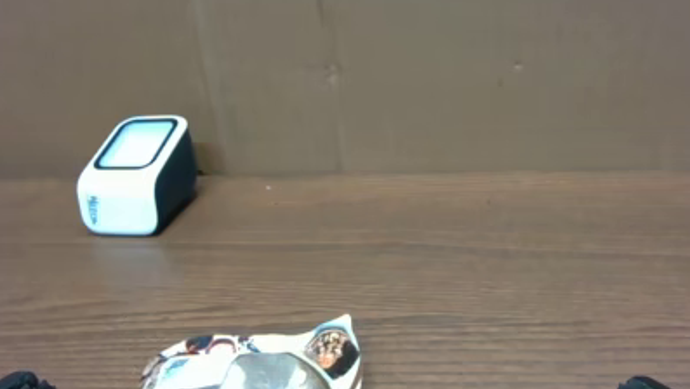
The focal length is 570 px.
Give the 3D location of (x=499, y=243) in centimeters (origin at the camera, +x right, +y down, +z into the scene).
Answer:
(13.2, 4.2, 48.1)

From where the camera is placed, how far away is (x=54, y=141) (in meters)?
0.741

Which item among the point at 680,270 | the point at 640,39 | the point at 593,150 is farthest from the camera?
the point at 593,150

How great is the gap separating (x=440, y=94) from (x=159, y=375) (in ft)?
1.301

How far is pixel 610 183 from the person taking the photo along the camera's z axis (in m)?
0.561

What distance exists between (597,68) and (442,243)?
0.237 meters

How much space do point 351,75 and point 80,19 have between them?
12.82 inches

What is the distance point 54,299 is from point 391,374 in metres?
0.304

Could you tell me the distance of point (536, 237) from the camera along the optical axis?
1.585ft

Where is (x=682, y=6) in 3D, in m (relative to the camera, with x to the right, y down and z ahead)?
(0.305, -0.170, 0.507)

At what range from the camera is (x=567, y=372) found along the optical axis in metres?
0.339

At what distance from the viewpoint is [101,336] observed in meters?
0.424

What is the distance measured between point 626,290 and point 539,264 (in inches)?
2.58

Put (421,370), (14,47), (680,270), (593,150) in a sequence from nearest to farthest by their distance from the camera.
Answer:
(421,370) < (680,270) < (593,150) < (14,47)

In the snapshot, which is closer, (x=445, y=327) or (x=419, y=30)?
(x=445, y=327)

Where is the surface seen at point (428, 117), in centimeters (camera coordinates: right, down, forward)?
(9.0, -8.3, 60.6)

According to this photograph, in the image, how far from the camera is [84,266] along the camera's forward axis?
1.725 ft

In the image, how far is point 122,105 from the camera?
69.0 cm

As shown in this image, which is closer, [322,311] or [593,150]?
[322,311]

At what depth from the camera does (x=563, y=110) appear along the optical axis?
0.571 metres

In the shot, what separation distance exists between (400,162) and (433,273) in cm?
21.2

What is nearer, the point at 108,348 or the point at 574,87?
the point at 108,348

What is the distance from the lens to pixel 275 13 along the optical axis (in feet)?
1.950
